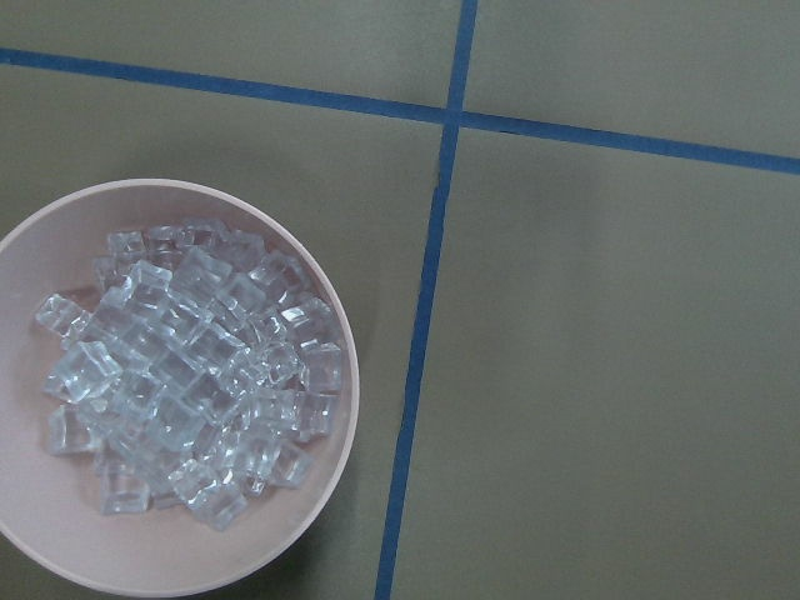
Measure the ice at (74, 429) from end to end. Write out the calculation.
Physical size ≈ 2.6 cm
Endpoints: (74, 406), (74, 453)
Size in the image = 453 − 406 = 47 px
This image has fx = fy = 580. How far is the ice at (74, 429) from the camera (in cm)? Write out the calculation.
Distance from the camera = focal length × physical size / size in the image = 580 × 2.6 / 47 = 32.1 cm
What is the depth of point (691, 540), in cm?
37.2
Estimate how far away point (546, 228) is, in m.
0.371
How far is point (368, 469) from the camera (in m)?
0.373
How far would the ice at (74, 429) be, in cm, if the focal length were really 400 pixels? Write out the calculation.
Distance from the camera = focal length × physical size / size in the image = 400 × 2.6 / 47 = 22.1 cm
